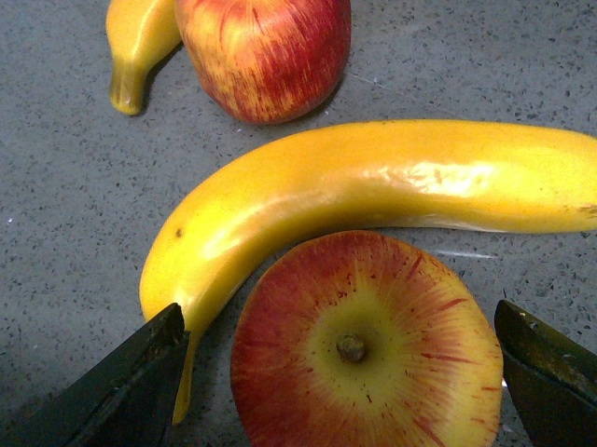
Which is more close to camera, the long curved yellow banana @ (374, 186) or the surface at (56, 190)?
The long curved yellow banana @ (374, 186).
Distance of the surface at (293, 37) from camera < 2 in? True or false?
False.
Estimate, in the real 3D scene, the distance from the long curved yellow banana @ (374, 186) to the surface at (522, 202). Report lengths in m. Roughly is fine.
About 0.05 m.
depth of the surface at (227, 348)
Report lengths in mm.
About 154 mm.
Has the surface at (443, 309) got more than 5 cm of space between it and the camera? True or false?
True.
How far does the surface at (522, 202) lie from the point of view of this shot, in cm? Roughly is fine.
About 12 cm.
